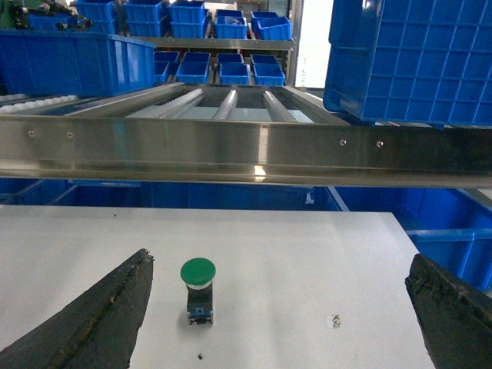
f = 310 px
1. Tell me if the green button at 197,270 is wider than 0.02 m.
yes
2. Say the depth of the blue bin at 93,65. Report lengths in m. No need to be exact. Answer in a sentence.
The distance between the lens and the blue bin at 93,65 is 0.88 m.
